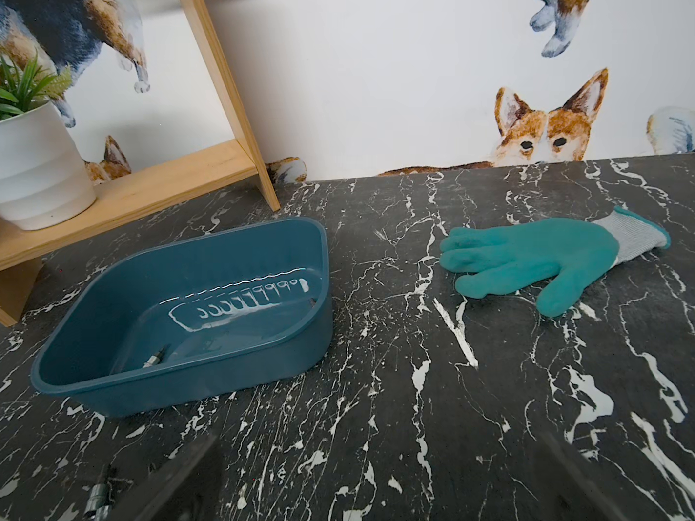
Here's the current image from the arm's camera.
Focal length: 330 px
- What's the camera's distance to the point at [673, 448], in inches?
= 7.5
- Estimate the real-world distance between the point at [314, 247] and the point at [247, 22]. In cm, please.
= 35.1
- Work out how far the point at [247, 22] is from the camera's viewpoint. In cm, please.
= 49.8
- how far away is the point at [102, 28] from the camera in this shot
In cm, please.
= 56.0
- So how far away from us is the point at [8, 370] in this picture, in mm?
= 399
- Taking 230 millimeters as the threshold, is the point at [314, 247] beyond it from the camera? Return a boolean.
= True
